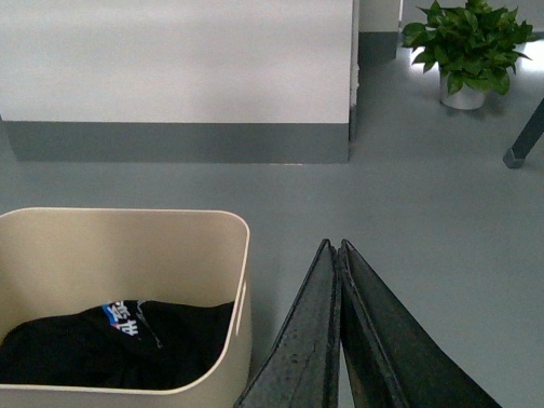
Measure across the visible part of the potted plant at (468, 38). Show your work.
True span ≈ 33.1 cm
Endpoints: (446, 7), (506, 92)
Span in pixels = √((506 − 446)² + (92 − 7)²) = 104 px
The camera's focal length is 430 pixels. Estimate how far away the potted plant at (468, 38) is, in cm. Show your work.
Distance from the camera = focal length × true span / span in pixels = 430 × 33.1 / 104 = 136.9 cm
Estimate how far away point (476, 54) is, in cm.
127.7
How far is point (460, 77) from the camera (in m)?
1.277
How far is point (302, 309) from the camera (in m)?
0.075
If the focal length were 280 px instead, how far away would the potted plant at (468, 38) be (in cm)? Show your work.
Distance from the camera = focal length × true span / span in pixels = 280 × 33.1 / 104 = 89.1 cm
